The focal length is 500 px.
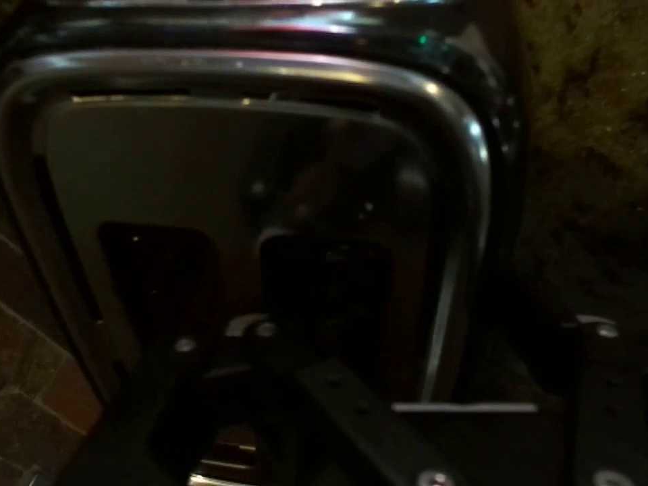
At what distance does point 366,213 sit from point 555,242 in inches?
10.34

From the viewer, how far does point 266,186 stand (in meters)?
0.126

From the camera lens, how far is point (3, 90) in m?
0.118

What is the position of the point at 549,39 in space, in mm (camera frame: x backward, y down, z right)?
(-265, -107, 118)

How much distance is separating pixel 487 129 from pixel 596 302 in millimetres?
318

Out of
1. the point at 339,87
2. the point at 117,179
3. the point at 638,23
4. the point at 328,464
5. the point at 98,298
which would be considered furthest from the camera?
the point at 638,23

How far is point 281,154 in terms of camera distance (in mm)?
119

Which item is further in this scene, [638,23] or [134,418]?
[638,23]

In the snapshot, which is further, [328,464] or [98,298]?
[98,298]

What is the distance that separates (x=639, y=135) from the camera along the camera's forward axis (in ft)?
0.954

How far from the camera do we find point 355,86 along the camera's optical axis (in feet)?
0.350

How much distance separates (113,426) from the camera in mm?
86

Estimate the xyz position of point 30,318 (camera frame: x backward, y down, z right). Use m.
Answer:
(-0.403, 0.063, -0.244)

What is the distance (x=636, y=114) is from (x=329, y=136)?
0.247 m

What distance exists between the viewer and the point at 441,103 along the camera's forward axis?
107 millimetres

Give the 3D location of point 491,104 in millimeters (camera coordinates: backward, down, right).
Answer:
(-111, -31, 37)

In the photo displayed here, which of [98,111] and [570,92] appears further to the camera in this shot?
[570,92]

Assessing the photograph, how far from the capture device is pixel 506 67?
4.66 inches

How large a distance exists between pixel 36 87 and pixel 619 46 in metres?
0.273

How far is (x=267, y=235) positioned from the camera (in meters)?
0.137

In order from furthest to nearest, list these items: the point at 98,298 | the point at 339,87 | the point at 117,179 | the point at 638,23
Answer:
the point at 638,23, the point at 98,298, the point at 117,179, the point at 339,87
